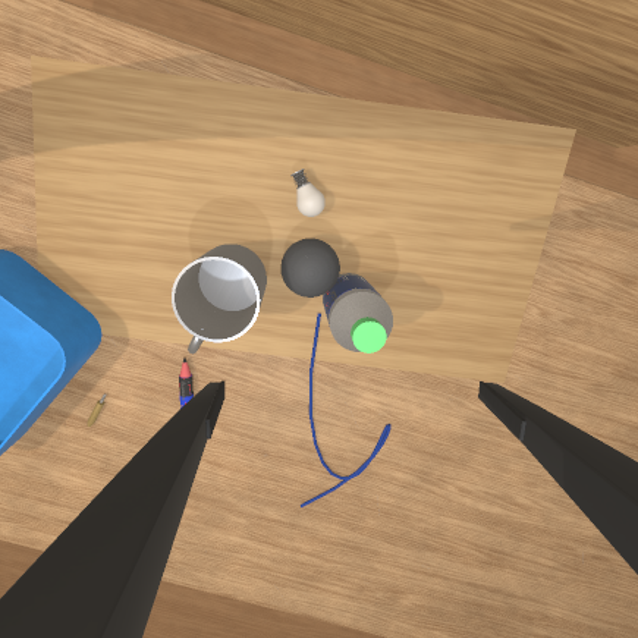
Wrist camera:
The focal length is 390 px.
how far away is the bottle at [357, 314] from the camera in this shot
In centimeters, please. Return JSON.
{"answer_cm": 37.1}
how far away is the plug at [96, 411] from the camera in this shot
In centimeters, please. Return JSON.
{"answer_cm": 50.5}
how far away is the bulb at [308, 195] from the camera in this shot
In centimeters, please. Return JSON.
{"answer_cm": 42.0}
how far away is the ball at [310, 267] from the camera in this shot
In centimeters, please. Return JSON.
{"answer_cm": 40.8}
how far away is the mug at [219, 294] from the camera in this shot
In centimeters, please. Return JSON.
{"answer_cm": 47.2}
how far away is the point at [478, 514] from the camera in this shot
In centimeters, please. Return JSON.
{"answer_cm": 60.2}
